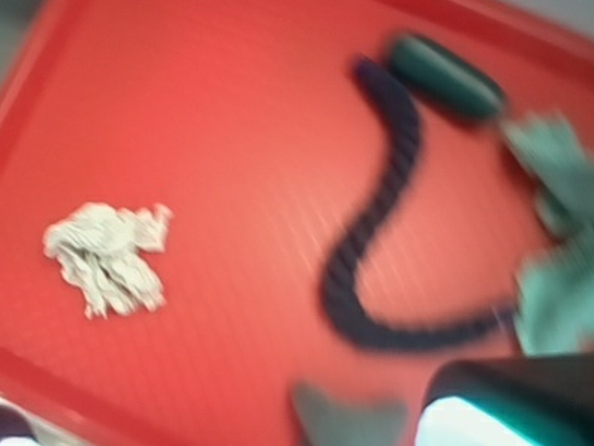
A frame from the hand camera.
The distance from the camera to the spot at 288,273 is two hundred fifty-five millimetres.
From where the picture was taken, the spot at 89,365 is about two hundred thirty-eight millimetres away.
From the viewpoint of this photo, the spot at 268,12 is two hundred seventy-eight millimetres away.
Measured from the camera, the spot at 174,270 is two hundred fifty millimetres away.
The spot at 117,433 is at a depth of two hundred twenty-nine millimetres.
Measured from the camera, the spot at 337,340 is two hundred fifty-one millimetres away.
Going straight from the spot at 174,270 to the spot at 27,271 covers seventy-eight millimetres.
